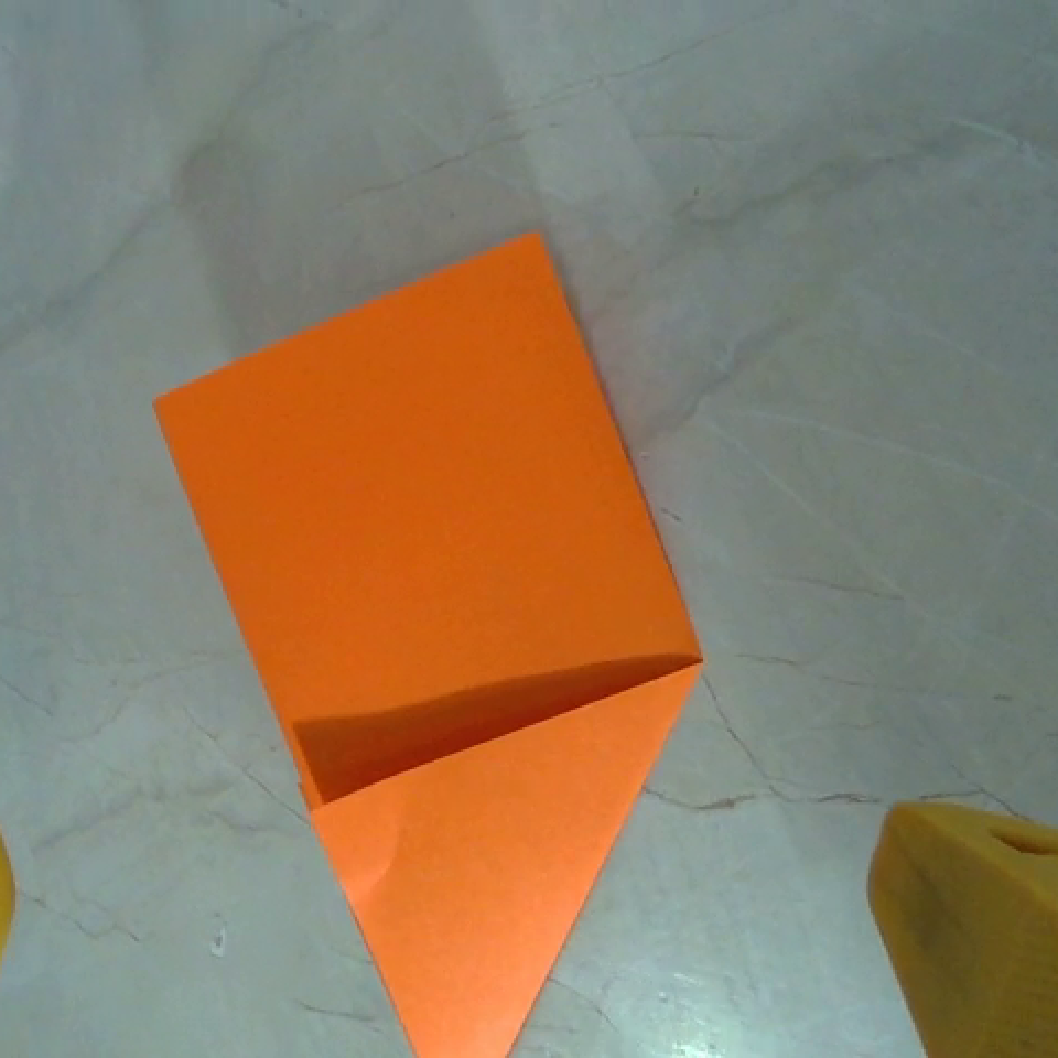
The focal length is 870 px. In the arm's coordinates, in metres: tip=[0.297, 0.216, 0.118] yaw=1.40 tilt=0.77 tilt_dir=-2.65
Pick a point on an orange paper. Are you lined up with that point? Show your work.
Orange paper: pixel (406, 474)
Spot straight below the gripper: (695, 747)
Error right in the picture ≈ -0.052 m
Error up in the picture ≈ 0.059 m
Picture right, in the arm's axes = (cos(yaw), sin(yaw)) = (cos(1.40), sin(1.40)) = (0.170, 0.985)
Picture up, in the arm's axes = (-sin(yaw), cos(yaw)) = (-0.985, 0.170)
Move = error right × picture right + error up × picture up = -0.052 × (0.170, 0.985) + 0.059 × (-0.985, 0.170) = (-0.067, -0.041) m
Target = tip + move = (0.297, 0.216) + (-0.067, -0.041) = (0.230, 0.175) m
Distance to move = √((-0.067)² + (-0.041)²) = 0.079 m
Lined up (within 0.02 m)? 0.079 ≥ 0.02, so no
